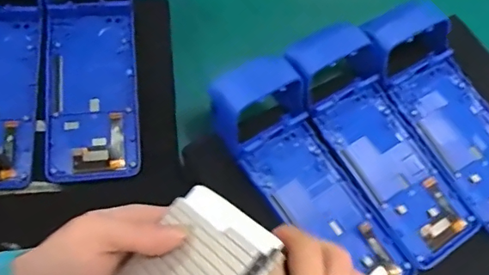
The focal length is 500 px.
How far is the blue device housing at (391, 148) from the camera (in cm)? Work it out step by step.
Edge pixels: (312, 34), (445, 257)
True span ~ 23.5 cm
Span in pixels = sqrt((445 - 312)**2 + (257 - 34)**2) = 260 px
Depth = focal length * true span / span in pixels = 500 * 23.5 / 260 = 45.2 cm
